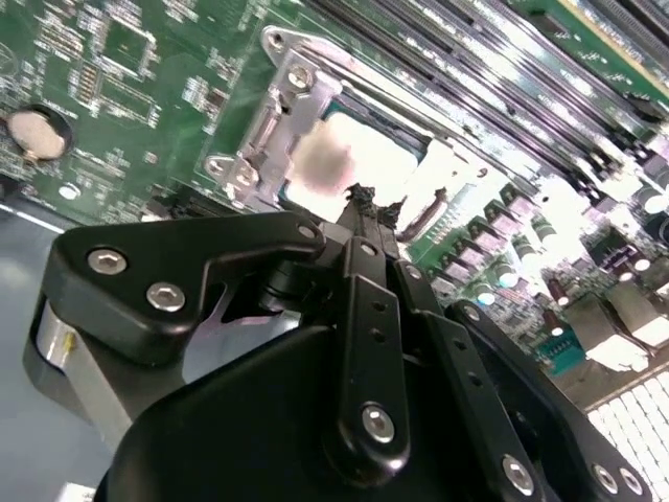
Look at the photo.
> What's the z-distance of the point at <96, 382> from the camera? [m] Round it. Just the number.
0.07
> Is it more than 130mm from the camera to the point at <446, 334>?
No.
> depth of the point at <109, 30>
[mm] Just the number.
143
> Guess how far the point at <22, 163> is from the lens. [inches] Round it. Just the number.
7
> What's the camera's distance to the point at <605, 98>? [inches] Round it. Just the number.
6
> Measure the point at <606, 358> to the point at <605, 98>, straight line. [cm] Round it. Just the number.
12
